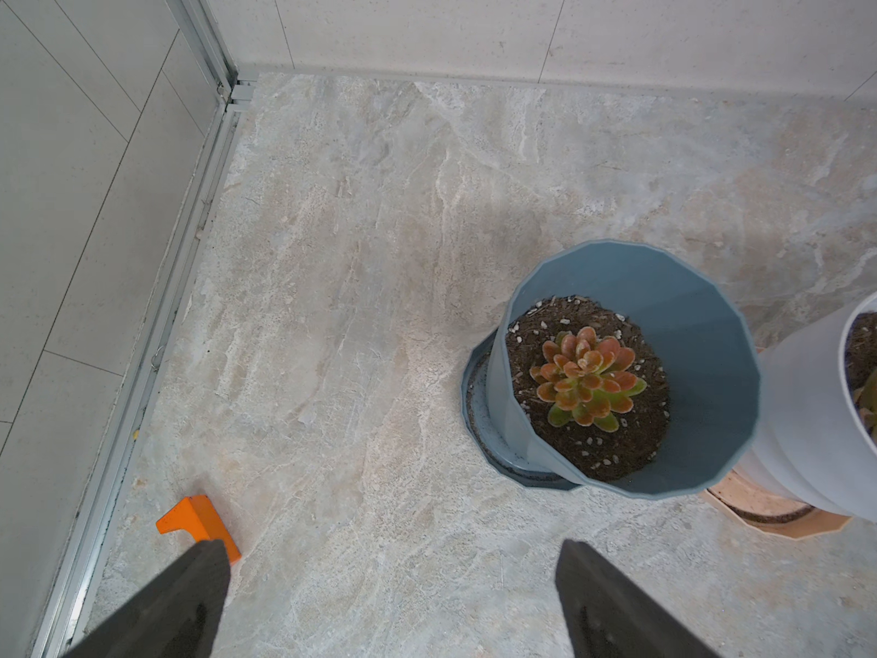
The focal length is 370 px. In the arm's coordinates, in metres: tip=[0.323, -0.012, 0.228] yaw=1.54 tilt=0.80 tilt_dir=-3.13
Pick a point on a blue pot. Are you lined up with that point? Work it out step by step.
Blue pot: pixel (706, 369)
Spot straight below the gripper: (404, 502)
Offset right in the picture ≈ 0.190 m
Offset up in the picture ≈ 0.077 m
Picture right, in the arm's axes = (cos(yaw), sin(yaw)) = (cos(1.54), sin(1.54)) = (0.031, 1.000)
Picture up, in the arm's axes = (-sin(yaw), cos(yaw)) = (-1.000, 0.031)
Move = offset right · picture right + offset up · picture up = 0.190 · (0.031, 1.000) + 0.077 · (-1.000, 0.031) = (-0.071, 0.192) m
Target = tip + move = (0.323, -0.012) + (-0.071, 0.192) = (0.252, 0.180) m
Length of the move = √((-0.071)² + 0.192²) = 0.205 m
Lined up (within 0.02 m)? 0.205 ≥ 0.02, so no
